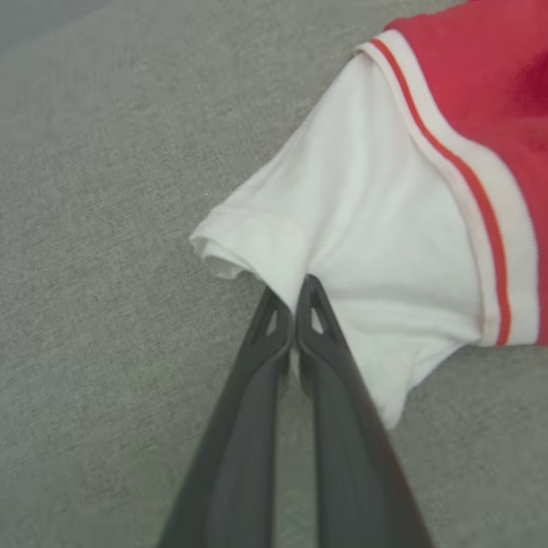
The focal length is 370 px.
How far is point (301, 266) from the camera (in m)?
0.109
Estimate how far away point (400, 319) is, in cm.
12.2
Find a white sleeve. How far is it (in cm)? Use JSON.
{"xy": [343, 214], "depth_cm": 12.4}
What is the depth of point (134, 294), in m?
0.154
